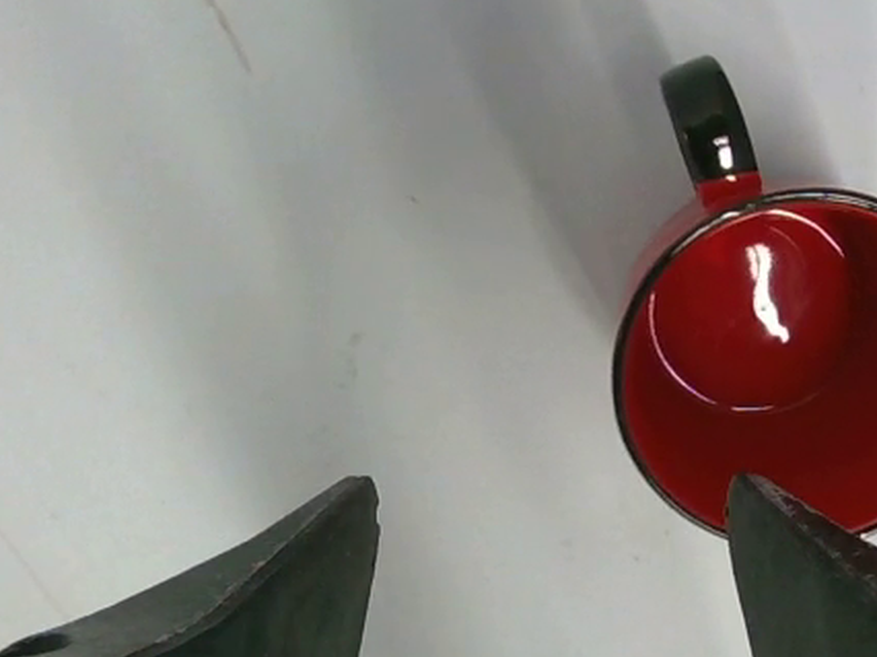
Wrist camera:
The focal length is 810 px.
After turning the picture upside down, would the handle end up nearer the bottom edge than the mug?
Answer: yes
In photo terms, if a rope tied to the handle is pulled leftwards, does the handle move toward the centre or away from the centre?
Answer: toward the centre
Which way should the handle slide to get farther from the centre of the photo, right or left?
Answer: right
